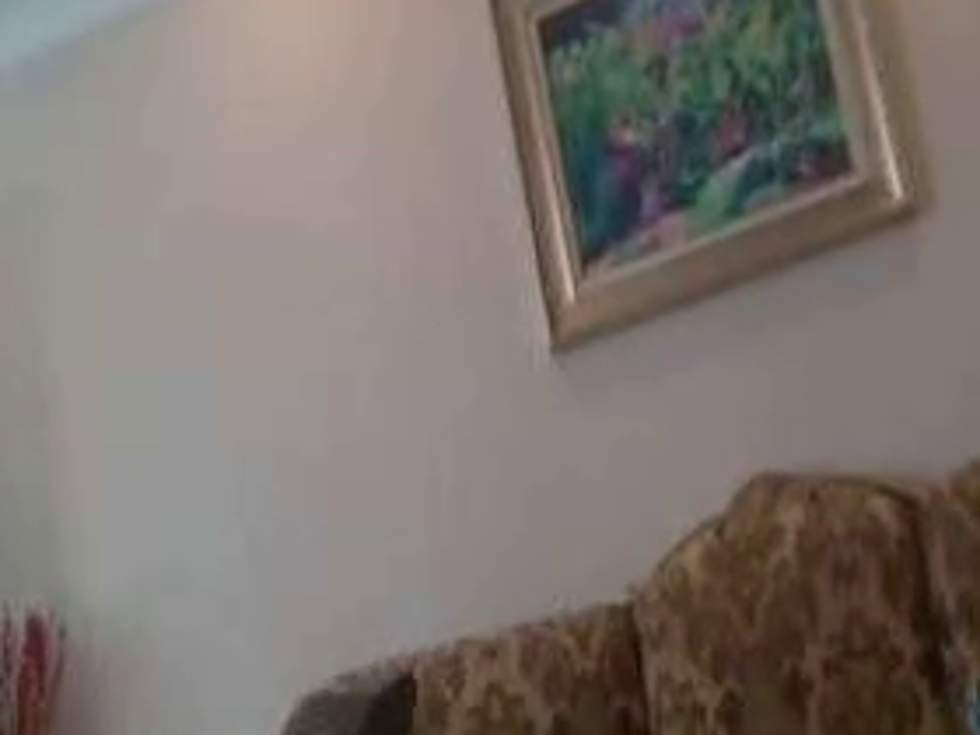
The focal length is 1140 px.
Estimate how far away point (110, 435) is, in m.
2.69
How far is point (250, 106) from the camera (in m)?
2.70
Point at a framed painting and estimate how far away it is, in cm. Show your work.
Pixel: (705, 89)
Edges: (518, 158), (872, 25)
Span in pixels = sqrt((872 - 518)^2 + (158 - 25)^2) = 378 px
Physical span ≈ 77.8 cm
Depth = focal length * physical span / span in pixels = 1140 * 77.8 / 378 = 234.6 cm
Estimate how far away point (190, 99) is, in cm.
274.2
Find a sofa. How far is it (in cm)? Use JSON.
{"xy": [960, 631], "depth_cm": 189.6}
